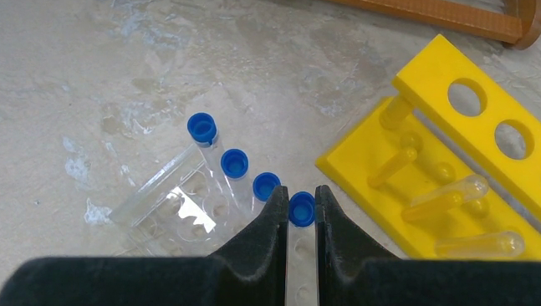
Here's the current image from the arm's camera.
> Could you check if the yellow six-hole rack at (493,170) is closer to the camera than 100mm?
nope
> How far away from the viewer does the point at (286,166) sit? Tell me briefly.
258mm or so.
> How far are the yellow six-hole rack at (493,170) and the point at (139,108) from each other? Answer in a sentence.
I get 231mm.
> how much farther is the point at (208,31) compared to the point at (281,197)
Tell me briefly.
by 161mm
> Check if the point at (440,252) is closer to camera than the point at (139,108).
yep
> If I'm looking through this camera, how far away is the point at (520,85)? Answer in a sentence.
It's roughly 282mm from the lens.
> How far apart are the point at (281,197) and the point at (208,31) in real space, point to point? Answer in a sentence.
My estimate is 202mm.
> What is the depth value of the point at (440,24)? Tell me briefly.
About 276mm.
